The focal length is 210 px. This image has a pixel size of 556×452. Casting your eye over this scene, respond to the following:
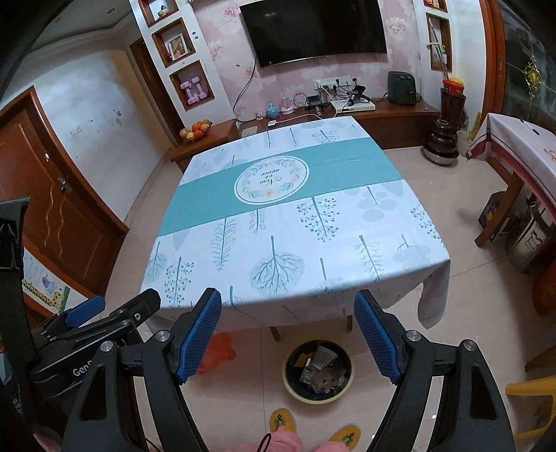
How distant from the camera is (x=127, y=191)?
2053mm

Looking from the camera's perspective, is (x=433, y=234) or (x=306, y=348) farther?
(x=306, y=348)

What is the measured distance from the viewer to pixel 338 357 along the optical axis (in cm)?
74.5

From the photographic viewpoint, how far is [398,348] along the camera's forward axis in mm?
70

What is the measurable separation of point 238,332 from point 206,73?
2091 mm

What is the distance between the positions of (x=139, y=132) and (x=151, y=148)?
1.063 ft

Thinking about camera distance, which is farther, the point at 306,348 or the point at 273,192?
the point at 306,348

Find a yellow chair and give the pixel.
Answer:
(532,393)

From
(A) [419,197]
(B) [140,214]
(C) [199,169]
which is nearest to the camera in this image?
(C) [199,169]

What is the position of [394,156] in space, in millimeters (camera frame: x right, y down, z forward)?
(974, -732, 1662)

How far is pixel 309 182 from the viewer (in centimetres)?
54.7

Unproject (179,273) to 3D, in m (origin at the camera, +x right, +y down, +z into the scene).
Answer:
(-0.250, 0.084, 0.447)

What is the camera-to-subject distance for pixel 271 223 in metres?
0.48

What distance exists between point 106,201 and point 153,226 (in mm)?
831

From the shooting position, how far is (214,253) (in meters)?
0.46

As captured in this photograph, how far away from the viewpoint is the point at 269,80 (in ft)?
5.11

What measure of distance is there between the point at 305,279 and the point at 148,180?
282.8cm

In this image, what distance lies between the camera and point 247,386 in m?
0.85
